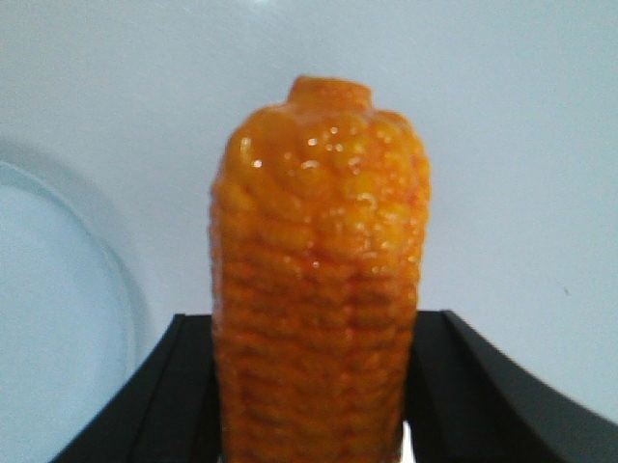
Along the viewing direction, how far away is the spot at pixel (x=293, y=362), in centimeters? It's about 8.4 cm away.
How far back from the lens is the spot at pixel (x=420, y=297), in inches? About 9.4 in from the camera.
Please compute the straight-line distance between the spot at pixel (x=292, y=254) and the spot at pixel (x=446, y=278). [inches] approx 7.0 in
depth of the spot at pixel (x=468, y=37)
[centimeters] Around 24.6 cm.
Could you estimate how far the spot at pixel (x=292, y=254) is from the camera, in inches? 3.1 in from the camera.
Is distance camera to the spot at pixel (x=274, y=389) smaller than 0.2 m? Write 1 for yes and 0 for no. 1
